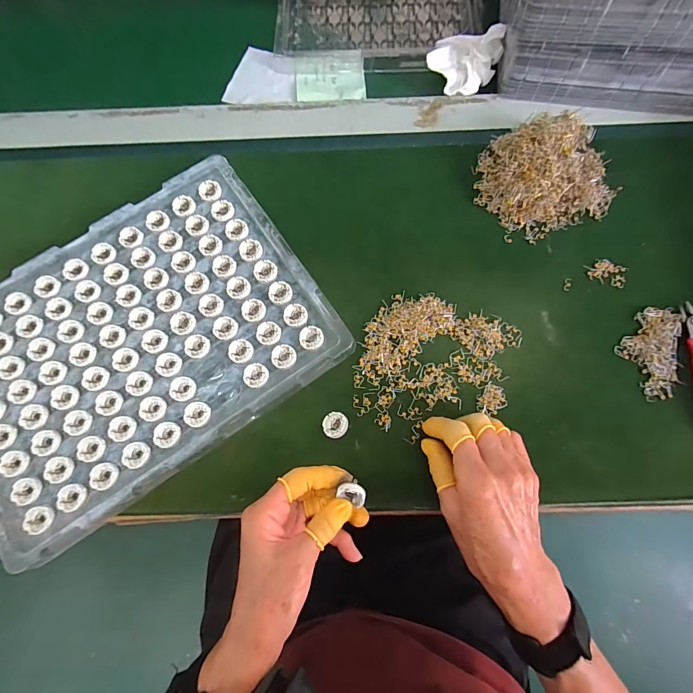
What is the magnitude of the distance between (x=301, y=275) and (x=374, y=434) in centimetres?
16.7

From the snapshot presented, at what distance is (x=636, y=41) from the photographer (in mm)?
345

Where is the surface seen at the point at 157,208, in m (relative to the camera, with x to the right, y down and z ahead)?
(-0.197, -0.144, 0.374)

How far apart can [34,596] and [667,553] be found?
1.818 metres

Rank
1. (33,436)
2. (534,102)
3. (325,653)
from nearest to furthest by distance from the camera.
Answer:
(33,436), (325,653), (534,102)

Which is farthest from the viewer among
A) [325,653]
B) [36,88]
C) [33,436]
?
[36,88]

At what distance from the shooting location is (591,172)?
363 millimetres

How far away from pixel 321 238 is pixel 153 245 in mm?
172

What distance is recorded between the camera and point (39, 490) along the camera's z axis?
313 mm

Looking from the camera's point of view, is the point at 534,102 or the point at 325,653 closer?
the point at 325,653

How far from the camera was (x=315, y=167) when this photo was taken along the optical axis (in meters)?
0.396

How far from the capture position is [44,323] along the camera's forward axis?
348mm

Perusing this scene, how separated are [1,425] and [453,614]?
1.679 ft

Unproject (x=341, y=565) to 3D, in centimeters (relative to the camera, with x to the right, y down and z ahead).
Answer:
(-0.7, 26.8, 43.9)

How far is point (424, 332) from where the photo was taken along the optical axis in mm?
346

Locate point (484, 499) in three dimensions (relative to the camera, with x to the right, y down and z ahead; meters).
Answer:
(0.096, 0.107, 0.250)

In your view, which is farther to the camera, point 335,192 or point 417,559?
point 417,559

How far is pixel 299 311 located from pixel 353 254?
0.087m

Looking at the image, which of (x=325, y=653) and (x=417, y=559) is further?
(x=417, y=559)

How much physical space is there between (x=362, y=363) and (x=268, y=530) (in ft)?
0.531

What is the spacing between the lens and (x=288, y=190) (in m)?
0.386

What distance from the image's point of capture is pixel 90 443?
322 millimetres

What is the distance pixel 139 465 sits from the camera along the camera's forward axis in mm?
316
